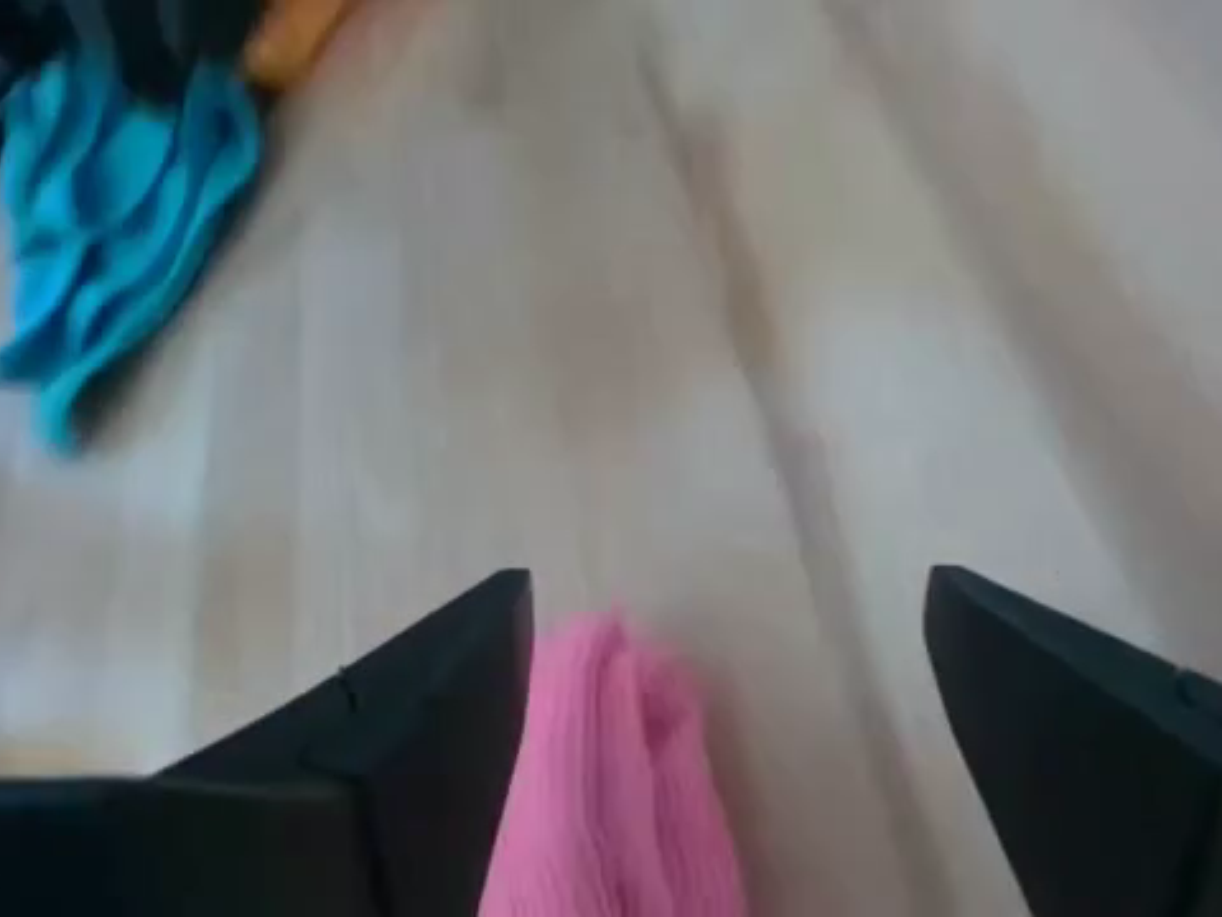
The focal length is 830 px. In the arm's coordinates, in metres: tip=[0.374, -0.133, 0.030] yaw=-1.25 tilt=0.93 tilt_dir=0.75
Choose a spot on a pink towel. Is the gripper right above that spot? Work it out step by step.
Pink towel: pixel (614, 836)
Spot straight below the gripper: (835, 672)
Offset right in the image: about -0.036 m
Offset up in the image: about -0.026 m
Image right, in the arm's axes = (cos(yaw), sin(yaw)) = (cos(-1.25), sin(-1.25)) = (0.315, -0.949)
Image up, in the arm's axes = (-sin(yaw), cos(yaw)) = (0.949, 0.315)
Move = offset right * image right + offset up * image up = -0.036 * (0.315, -0.949) + (-0.026) * (0.949, 0.315) = (-0.036, 0.026) m
New position = tip + move = (0.374, -0.133) + (-0.036, 0.026) = (0.338, -0.107) m
Length of the move = sqrt((-0.036)^2 + 0.026^2) = 0.044 m
Lined up (within 0.02 m)? 0.044 >= 0.02, so no
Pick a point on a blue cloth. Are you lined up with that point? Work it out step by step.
Blue cloth: pixel (128, 177)
Spot straight below the gripper: (835, 672)
Offset right in the image: about -0.281 m
Offset up in the image: about 0.236 m
Image right, in the arm's axes = (cos(yaw), sin(yaw)) = (cos(-1.25), sin(-1.25)) = (0.315, -0.949)
Image up, in the arm's axes = (-sin(yaw), cos(yaw)) = (0.949, 0.315)
Move = offset right * image right + offset up * image up = -0.281 * (0.315, -0.949) + 0.236 * (0.949, 0.315) = (0.135, 0.341) m
New position = tip + move = (0.374, -0.133) + (0.135, 0.341) = (0.509, 0.208) m
Length of the move = sqrt(0.135^2 + 0.341^2) = 0.367 m
Lined up (within 0.02 m)? 0.367 >= 0.02, so no
